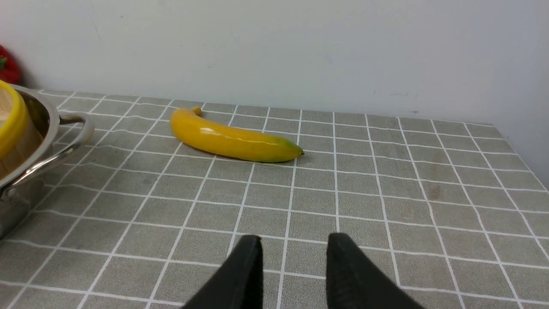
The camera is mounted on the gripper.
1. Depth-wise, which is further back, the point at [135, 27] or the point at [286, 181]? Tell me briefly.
That's the point at [135, 27].
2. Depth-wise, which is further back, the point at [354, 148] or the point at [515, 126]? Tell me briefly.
That's the point at [515, 126].
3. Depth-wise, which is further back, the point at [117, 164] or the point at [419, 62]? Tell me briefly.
That's the point at [419, 62].
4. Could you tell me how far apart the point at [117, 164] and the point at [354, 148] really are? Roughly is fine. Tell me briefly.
Roughly 28 cm.
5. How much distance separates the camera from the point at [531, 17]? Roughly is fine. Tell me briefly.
48 cm.
